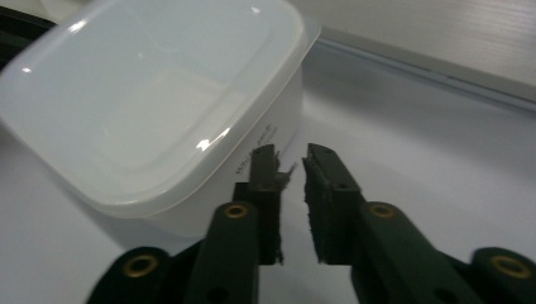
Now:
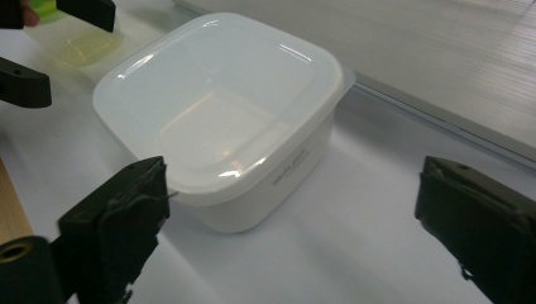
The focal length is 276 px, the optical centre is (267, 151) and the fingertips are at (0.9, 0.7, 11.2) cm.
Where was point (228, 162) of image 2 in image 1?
[173, 154]
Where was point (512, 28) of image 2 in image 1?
out of view
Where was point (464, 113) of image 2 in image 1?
[451, 57]
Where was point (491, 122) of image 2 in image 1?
[482, 63]
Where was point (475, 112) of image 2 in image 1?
[464, 54]
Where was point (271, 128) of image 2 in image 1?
[223, 101]
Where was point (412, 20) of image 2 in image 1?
out of view
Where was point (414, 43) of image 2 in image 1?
out of view
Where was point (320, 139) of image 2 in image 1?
[288, 110]
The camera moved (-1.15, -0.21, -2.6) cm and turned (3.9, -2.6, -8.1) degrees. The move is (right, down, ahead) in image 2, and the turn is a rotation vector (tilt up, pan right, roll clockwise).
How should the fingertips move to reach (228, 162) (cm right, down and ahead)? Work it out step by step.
Same point in image 1: (173, 154)
Lens distortion: small
Corrected for the turn = (173, 154) rotated by (-3.9, 2.6, 8.1) degrees = (186, 160)
Shift in x = 186 - 228 = -42 px
Pixels from centre = 186 - 267 = -81 px
Depth = (focal length * move right - pixels from centre * move ahead) / shift = (276 * (-1.15) - (-81) * (-2.6)) / (-42) = (-317.4 - 210.6) / (-42) = -528 / (-42) = 12.6 cm
Right of the camera = (x - centre x) * depth / focal length = (228 - 267) * 12.6 / 276 = -1.8 cm
Down from the camera = (y - centre y) * depth / focal length = (162 - 151) * 12.6 / 276 = 0.5 cm
From the fingertips = (right, down, depth) - fingertips = (-1.8, 0.5, 12.6) - (0.9, 0.7, 11.2) = (-2.7, -0.2, 1.4) cm
Between the fingers? maybe
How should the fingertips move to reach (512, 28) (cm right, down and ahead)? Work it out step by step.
Same point in image 1: out of view, so can't triangulate
Estimated depth: about 21.9 cm
Right of the camera: about 19.6 cm
Down from the camera: about -9.8 cm
From the fingertips = (right, down, depth) - fingertips = (19.6, -9.8, 21.9) - (0.9, 0.7, 11.2) = (18.7, -10.5, 10.7) cm
Between the fingers? no
